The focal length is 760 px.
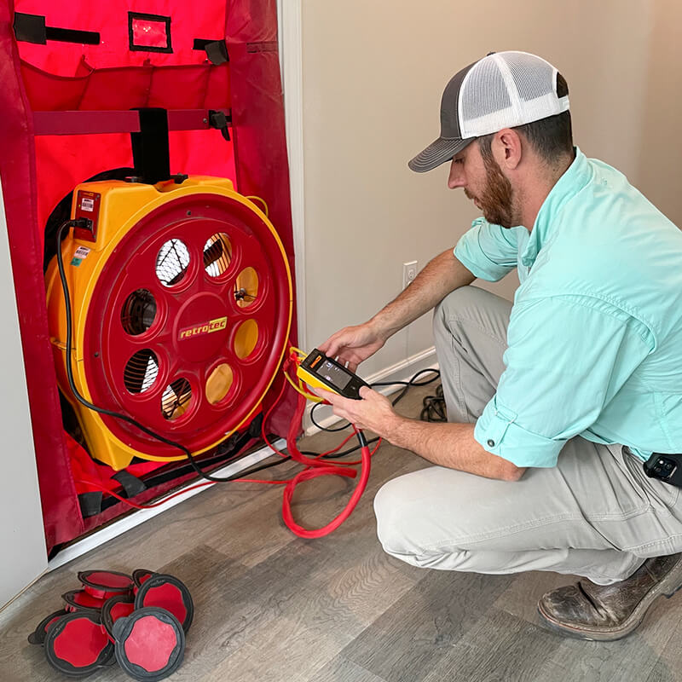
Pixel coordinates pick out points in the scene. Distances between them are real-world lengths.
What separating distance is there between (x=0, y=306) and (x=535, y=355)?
971 millimetres

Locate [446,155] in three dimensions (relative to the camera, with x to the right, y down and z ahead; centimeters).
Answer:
(19, -34, 139)

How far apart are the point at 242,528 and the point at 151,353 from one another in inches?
19.0

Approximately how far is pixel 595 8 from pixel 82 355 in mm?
2933

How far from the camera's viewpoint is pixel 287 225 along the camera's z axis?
205 cm

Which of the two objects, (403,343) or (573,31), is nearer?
(403,343)

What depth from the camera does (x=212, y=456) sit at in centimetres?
207

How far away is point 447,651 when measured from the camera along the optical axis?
1471mm

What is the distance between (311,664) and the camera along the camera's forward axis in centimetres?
143

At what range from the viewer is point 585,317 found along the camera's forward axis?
1188 millimetres

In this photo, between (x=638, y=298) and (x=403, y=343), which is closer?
(x=638, y=298)

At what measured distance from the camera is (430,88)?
2545mm

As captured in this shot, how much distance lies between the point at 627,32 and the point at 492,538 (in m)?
3.25

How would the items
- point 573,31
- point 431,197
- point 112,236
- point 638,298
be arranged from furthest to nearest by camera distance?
1. point 573,31
2. point 431,197
3. point 112,236
4. point 638,298

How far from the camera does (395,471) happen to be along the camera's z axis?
212 centimetres

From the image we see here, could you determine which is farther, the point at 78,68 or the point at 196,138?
the point at 196,138

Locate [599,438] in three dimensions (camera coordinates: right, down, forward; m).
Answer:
(0.48, 0.18, 1.42)

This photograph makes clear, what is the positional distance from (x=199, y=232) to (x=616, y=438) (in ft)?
3.37

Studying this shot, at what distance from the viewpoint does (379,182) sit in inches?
95.8

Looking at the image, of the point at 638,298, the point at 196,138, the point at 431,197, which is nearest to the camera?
the point at 638,298

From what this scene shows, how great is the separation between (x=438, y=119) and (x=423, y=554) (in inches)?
66.4

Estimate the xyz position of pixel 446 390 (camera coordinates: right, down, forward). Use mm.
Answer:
(253, 120, 1827)

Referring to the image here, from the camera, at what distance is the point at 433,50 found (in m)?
2.52
